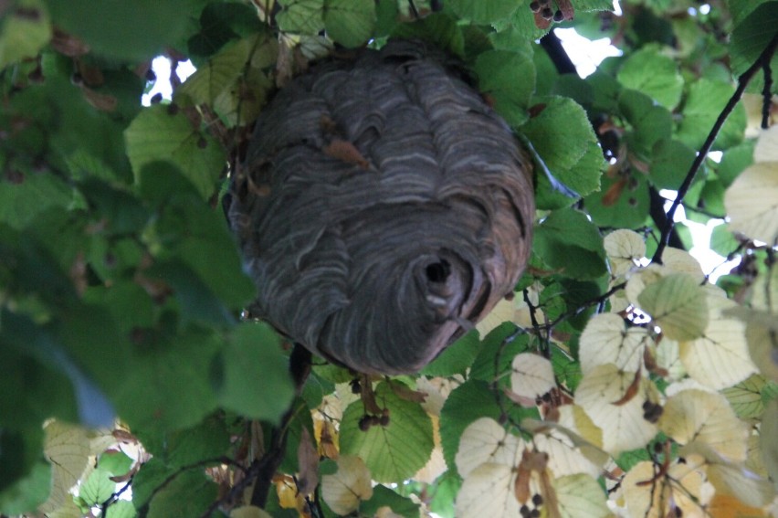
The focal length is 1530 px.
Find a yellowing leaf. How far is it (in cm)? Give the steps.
Position in the image: (705, 423)
Endpoints: (666, 404), (746, 443)
Size in pixels = √((746 − 666)² + (443 − 404)²) = 89 px
Actual size ≈ 8.0 cm
Distance = focal length × actual size ÷ size in pixels = 1530 × 8.0 ÷ 89 = 137.5 cm
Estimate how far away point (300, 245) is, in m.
1.37
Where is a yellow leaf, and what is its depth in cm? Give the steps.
Position in the image: (612, 414)
Endpoints: (593, 369), (637, 447)
Size in pixels = √((637 − 593)² + (447 − 369)²) = 90 px
Actual size ≈ 8.0 cm
Distance = focal length × actual size ÷ size in pixels = 1530 × 8.0 ÷ 90 = 136.0 cm
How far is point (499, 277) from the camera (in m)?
1.41
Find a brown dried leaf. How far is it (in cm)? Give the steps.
Position in the image: (307, 464)
Endpoints: (306, 428), (308, 493)
Size in pixels = √((308 − 306)² + (493 − 428)²) = 65 px
Actual size ≈ 6.0 cm
Distance = focal length × actual size ÷ size in pixels = 1530 × 6.0 ÷ 65 = 141.2 cm
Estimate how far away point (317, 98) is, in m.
1.46
